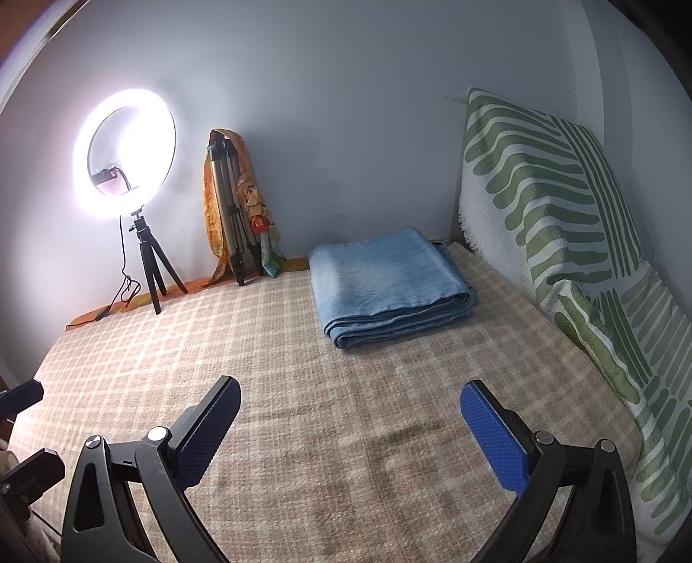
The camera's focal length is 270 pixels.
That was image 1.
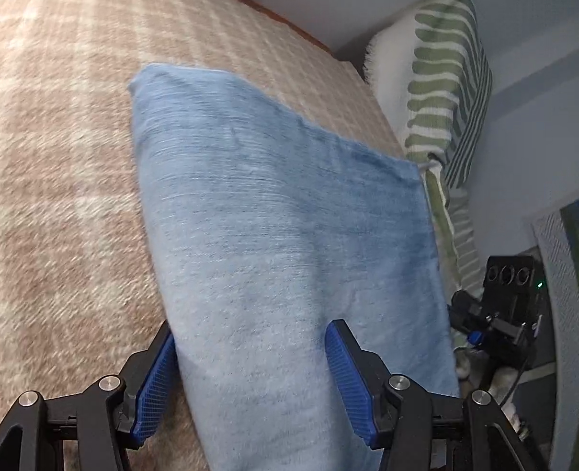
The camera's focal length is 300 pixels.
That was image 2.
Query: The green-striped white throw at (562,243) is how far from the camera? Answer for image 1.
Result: 33.9 centimeters
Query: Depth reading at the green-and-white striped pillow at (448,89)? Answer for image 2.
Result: 50.7 centimeters
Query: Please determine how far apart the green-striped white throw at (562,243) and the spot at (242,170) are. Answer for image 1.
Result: 61.6 centimeters
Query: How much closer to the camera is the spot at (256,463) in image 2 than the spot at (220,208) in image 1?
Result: 39.2 centimeters
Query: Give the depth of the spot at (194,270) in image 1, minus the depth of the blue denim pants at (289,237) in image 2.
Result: 48.4 centimeters
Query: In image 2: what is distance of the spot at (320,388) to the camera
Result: 10.8 centimeters
